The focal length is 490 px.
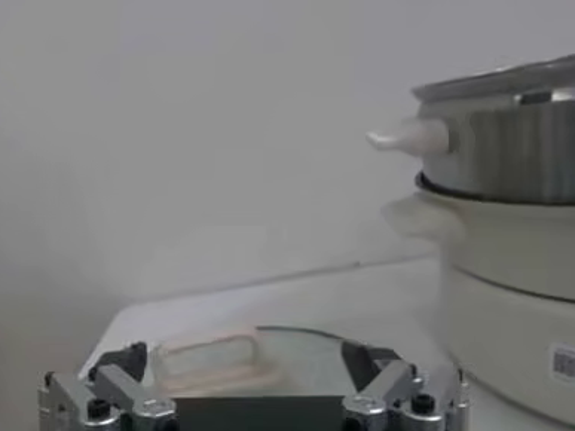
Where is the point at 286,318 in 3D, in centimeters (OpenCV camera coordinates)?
(-0.3, 11.5, 54.5)

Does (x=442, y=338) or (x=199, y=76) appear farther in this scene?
(x=199, y=76)

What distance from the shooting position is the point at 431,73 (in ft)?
2.068

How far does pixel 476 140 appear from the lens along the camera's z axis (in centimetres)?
32.1

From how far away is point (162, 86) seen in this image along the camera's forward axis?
0.606 meters

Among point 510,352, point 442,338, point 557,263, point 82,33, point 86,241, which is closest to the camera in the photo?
point 557,263

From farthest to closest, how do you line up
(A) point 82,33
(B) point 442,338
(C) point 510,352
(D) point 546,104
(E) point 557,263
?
(A) point 82,33, (B) point 442,338, (C) point 510,352, (E) point 557,263, (D) point 546,104

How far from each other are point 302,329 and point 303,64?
32.1cm

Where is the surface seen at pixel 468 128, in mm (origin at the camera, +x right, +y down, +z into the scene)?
(112, -54, 326)

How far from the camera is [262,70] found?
613mm

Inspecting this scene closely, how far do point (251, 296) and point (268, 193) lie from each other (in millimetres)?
135

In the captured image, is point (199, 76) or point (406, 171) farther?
point (406, 171)

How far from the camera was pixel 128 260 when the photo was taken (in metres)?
0.650

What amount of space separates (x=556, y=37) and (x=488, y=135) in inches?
16.06

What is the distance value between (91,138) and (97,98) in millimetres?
52

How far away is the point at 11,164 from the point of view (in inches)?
23.90

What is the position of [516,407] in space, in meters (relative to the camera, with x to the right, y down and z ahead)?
(0.155, 0.132, 0.351)

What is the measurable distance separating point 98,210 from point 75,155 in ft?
0.257

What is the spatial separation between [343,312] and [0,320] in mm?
490

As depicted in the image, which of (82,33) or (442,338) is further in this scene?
(82,33)

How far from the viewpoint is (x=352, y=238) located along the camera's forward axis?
26.38 inches

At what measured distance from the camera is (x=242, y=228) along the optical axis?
0.654m

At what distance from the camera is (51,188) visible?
24.33 inches
